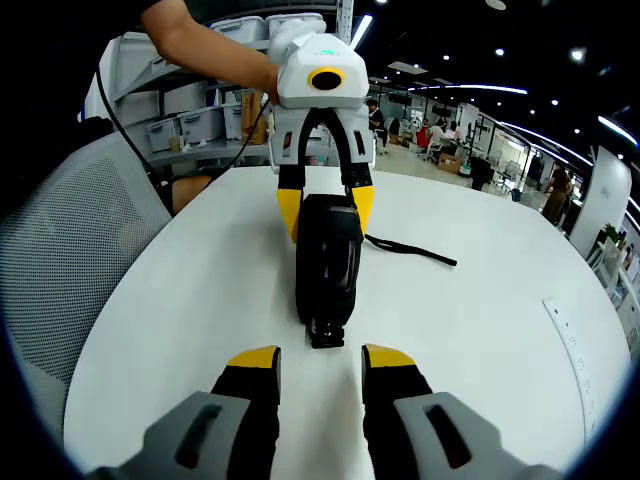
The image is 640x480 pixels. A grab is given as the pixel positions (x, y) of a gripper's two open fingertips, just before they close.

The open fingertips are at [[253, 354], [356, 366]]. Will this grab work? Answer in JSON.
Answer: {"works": false, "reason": "misses"}

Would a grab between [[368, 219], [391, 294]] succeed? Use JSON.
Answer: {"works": false, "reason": "misses"}

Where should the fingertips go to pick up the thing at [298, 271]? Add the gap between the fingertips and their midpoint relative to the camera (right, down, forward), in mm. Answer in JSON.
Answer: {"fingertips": [[283, 249], [369, 249]], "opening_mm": 61, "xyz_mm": [2, 2, 147]}

